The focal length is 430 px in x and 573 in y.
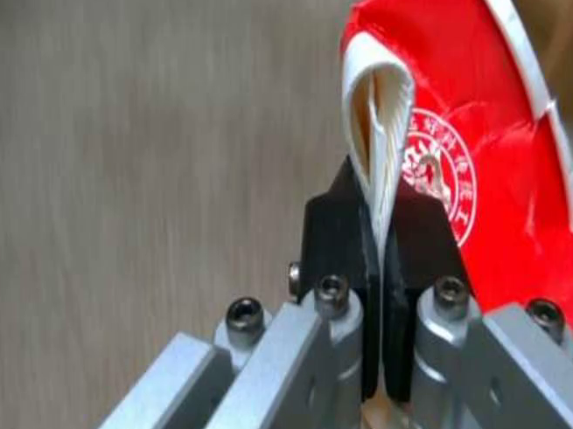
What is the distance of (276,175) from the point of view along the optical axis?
0.901ft

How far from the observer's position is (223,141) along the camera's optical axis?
0.928ft

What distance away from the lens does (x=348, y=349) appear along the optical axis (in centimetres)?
8.9

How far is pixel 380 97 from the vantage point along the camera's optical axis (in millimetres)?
113

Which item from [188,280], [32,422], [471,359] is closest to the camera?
[471,359]

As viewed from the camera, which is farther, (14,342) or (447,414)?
(14,342)

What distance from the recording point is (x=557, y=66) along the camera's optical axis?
27.3cm

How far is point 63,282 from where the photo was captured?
21.4cm

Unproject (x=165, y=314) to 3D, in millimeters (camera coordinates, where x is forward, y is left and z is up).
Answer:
(212, 57, -36)

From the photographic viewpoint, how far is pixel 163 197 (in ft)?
0.820

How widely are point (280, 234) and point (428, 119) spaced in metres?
0.123

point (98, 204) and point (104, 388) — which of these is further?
point (98, 204)

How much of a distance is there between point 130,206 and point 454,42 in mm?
179

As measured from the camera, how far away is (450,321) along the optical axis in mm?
86

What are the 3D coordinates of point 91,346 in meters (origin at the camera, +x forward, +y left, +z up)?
(0.200, 0.085, -0.043)

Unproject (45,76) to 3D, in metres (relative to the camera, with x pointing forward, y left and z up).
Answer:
(0.283, 0.149, 0.065)

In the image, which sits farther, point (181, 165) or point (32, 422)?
point (181, 165)

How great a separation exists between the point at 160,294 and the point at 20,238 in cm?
7.0

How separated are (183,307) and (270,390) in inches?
6.11

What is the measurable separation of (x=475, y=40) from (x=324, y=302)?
96mm

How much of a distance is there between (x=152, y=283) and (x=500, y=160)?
16.5cm

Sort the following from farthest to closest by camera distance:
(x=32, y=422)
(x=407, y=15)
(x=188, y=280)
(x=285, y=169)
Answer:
1. (x=285, y=169)
2. (x=188, y=280)
3. (x=32, y=422)
4. (x=407, y=15)

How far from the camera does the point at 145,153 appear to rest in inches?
10.45
